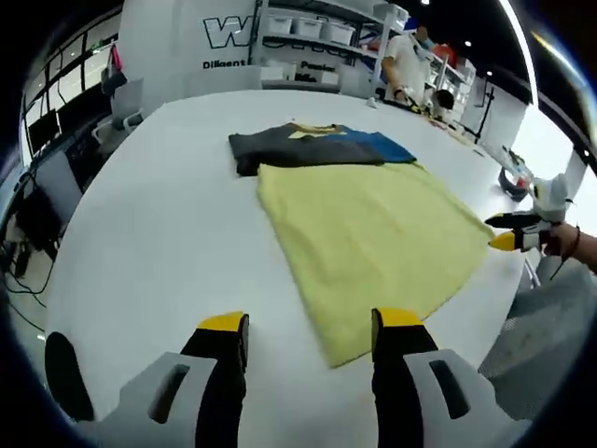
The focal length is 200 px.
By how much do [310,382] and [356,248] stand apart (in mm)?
130

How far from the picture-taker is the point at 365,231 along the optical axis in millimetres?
209

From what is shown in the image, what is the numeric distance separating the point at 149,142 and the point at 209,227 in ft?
1.164

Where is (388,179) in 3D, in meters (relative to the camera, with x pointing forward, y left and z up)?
(0.300, -0.142, 0.073)

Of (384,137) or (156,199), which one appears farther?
(384,137)

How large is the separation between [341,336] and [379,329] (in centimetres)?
5.7

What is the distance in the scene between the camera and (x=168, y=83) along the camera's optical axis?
1451 mm

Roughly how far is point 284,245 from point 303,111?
518 millimetres

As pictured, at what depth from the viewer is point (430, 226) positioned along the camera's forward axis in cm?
23.3

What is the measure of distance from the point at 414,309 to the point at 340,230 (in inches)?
4.41

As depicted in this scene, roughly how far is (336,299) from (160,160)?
0.354 meters

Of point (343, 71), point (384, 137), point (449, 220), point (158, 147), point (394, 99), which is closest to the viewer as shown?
point (449, 220)

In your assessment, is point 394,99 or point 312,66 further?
point 312,66

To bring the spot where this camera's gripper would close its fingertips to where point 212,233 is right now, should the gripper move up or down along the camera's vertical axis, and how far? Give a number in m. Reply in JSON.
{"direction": "up", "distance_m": 0.040}

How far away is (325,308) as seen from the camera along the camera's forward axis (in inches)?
5.72

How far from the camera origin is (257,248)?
179mm

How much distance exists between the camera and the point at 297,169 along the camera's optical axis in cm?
27.7

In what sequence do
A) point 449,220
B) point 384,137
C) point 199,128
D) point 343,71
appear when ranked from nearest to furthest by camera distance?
point 449,220 < point 199,128 < point 384,137 < point 343,71

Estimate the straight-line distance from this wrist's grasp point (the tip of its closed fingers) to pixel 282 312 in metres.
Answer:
0.027

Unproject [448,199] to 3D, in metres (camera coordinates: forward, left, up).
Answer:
(0.298, -0.274, 0.046)

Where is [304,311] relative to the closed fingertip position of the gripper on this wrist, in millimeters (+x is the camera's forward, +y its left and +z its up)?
(19, -4, -17)

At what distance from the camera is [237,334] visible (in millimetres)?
80

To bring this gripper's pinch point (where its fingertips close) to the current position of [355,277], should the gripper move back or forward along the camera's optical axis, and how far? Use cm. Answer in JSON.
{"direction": "forward", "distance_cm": 4.3}

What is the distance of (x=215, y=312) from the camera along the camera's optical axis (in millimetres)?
131

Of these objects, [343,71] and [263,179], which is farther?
[343,71]

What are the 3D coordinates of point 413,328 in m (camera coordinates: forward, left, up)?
(0.078, -0.056, -0.052)

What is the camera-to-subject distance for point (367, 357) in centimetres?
12.0
